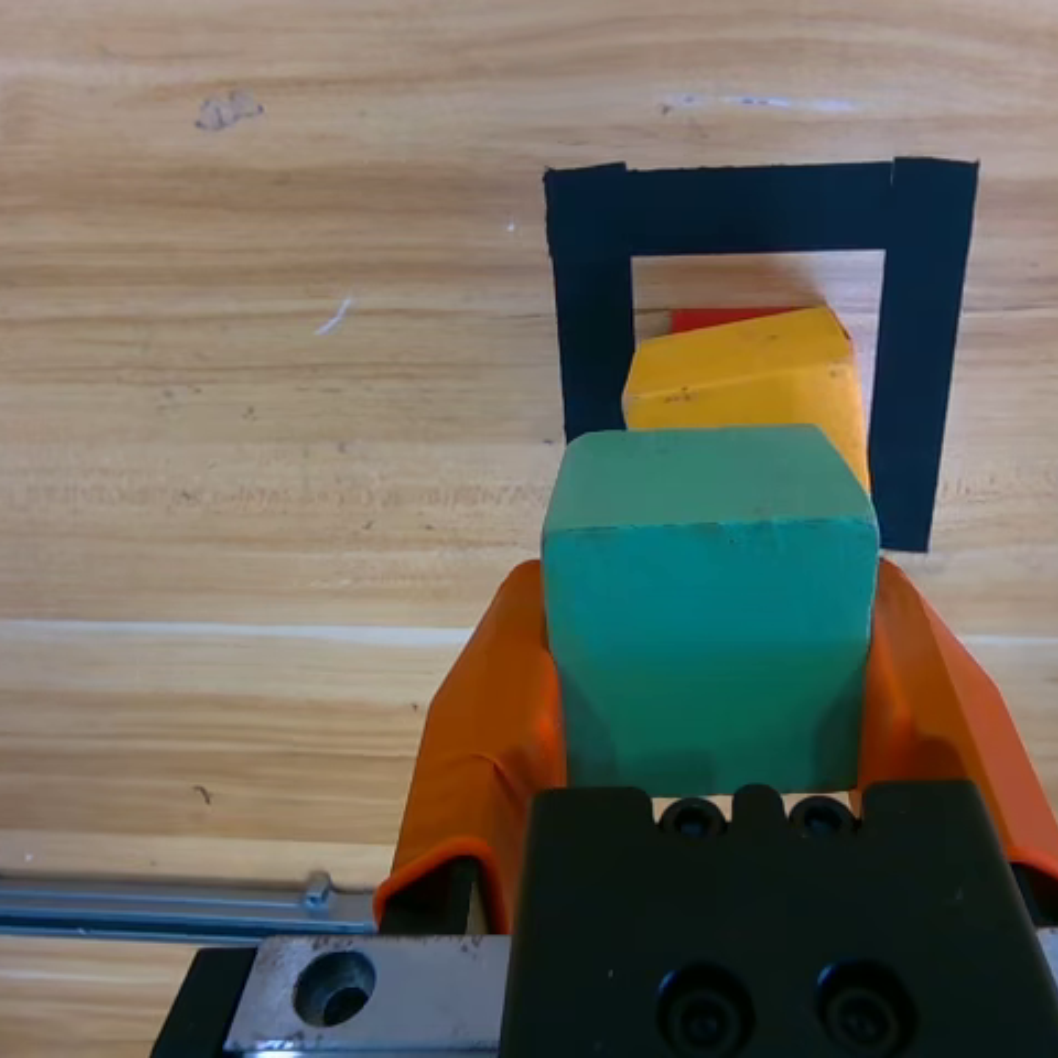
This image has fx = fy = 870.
To make 'the small matte teal-green cube at 713,556 is ___ the camera than the yellow cube at 781,369' false, which would you put in the blank, farther from or closer to?
=> Farther from
If the picture loses rows of pixels from its top, does the small matte teal-green cube at 713,556 outlast the yellow cube at 781,369?
=> Yes
Suppose a fan blew on the small matte teal-green cube at 713,556 from the side that faces the centre of the picture. Which way would it get pushed, right or left?
=> Right
